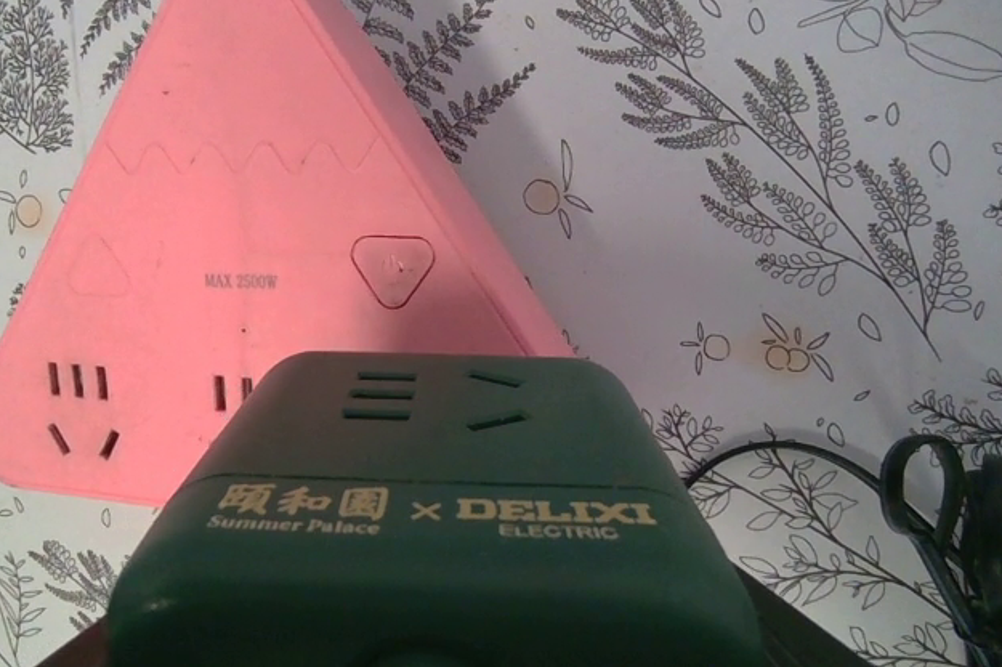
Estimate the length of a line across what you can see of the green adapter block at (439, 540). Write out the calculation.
Physical size ≈ 5.3 cm
Edge pixels: (145, 540), (715, 540)
Size in pixels = 715 − 145 = 570 px
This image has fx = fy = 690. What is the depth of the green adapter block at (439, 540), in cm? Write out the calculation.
Distance from the camera = focal length × physical size / size in pixels = 690 × 5.3 / 570 = 6.4 cm
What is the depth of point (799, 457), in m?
0.148
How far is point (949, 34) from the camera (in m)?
0.139
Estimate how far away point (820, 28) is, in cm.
14.5
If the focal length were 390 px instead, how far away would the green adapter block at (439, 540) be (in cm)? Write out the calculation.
Distance from the camera = focal length × physical size / size in pixels = 390 × 5.3 / 570 = 3.6 cm
